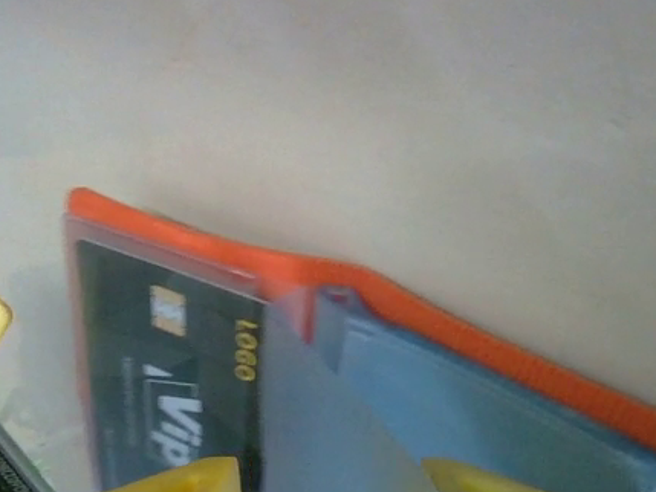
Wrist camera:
<question>How far from the camera would you say the grey leaf near (338, 416) is?</question>
<answer>Approximately 11.6 centimetres.</answer>
<question>How far into the scene is the spot at pixel (132, 110), counting from the camera?</question>
<answer>Approximately 15.7 centimetres.</answer>
<question>How far is the spot at pixel (389, 210) from where the picture was taken?</question>
<answer>Approximately 10.8 centimetres.</answer>
<question>ok so the spot at pixel (300, 210) and the spot at pixel (181, 135), which one is further away from the camera in this shot</question>
<answer>The spot at pixel (181, 135).</answer>
